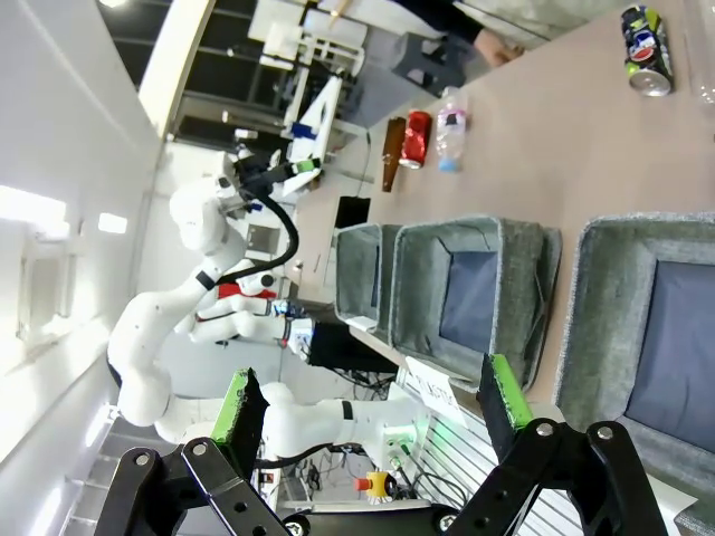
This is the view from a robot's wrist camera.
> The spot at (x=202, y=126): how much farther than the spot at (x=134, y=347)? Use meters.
3.95m
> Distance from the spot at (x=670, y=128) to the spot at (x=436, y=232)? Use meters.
0.38m
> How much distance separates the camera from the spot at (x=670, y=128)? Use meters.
0.27m
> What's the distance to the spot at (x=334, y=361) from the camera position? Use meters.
1.75m
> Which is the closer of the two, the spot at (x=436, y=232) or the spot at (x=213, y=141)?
The spot at (x=436, y=232)
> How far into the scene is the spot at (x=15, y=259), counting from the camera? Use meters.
1.94m
